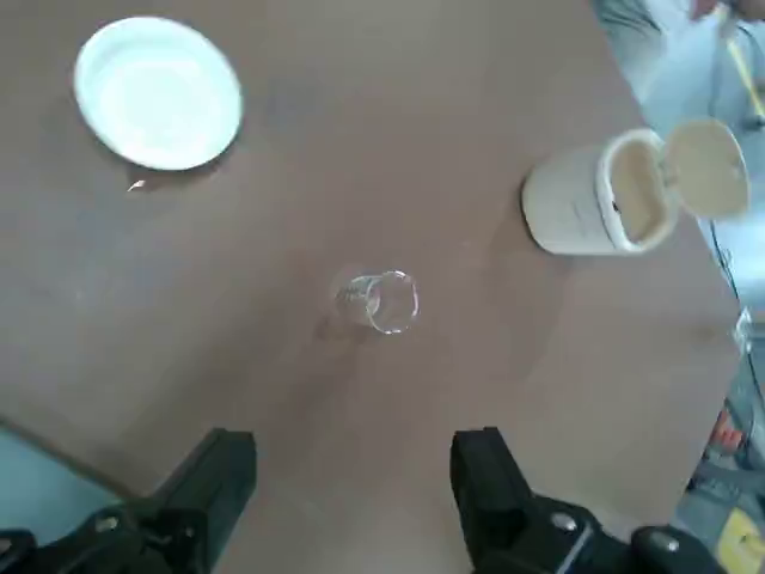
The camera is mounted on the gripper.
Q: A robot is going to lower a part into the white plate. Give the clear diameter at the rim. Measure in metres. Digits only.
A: 0.11
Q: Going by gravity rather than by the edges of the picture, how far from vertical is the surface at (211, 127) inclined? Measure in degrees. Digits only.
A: 44
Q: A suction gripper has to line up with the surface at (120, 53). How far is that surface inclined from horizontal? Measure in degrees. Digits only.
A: 56
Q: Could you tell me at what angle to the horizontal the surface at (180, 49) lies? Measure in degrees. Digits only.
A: 55
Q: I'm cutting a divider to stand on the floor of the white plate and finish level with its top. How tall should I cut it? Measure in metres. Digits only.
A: 0.03
